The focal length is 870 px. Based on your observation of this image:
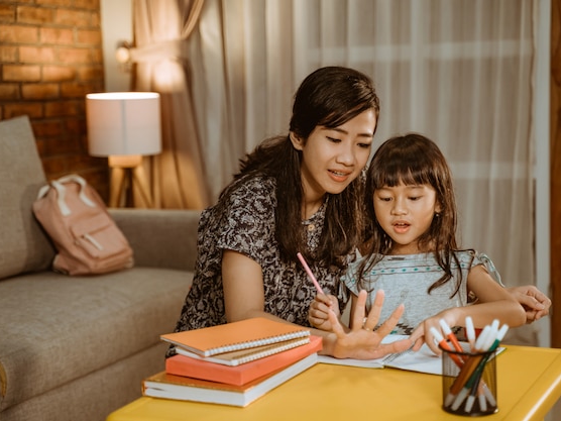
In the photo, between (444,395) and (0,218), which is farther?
(0,218)

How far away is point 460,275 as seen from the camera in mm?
1875

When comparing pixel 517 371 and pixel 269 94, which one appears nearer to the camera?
pixel 517 371

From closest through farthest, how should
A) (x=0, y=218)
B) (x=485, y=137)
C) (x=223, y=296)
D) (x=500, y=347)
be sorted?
(x=500, y=347) → (x=223, y=296) → (x=0, y=218) → (x=485, y=137)

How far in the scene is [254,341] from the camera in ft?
4.74

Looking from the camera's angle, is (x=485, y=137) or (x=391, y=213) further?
(x=485, y=137)

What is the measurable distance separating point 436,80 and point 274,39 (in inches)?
30.0

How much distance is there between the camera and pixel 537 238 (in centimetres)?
354

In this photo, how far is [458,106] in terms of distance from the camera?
3.60 metres

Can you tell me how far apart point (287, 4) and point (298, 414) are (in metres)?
2.82

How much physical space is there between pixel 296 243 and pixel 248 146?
6.91 feet

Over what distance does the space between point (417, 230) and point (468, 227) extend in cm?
178

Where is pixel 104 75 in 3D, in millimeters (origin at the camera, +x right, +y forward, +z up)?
(-864, 4291, 664)

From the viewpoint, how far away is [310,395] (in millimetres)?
1423

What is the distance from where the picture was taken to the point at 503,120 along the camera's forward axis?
3.53 m

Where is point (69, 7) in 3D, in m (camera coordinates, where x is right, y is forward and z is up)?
(-0.97, 4.00, 0.93)

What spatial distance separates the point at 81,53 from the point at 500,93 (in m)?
1.93

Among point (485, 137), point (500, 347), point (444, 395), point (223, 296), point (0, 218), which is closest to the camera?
point (444, 395)

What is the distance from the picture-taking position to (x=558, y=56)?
3.41 metres

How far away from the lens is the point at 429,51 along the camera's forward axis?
142 inches

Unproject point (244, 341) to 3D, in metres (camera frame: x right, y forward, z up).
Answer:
(-0.06, 1.44, -0.22)

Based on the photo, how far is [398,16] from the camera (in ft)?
12.0

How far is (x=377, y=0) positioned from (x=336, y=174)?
2001mm
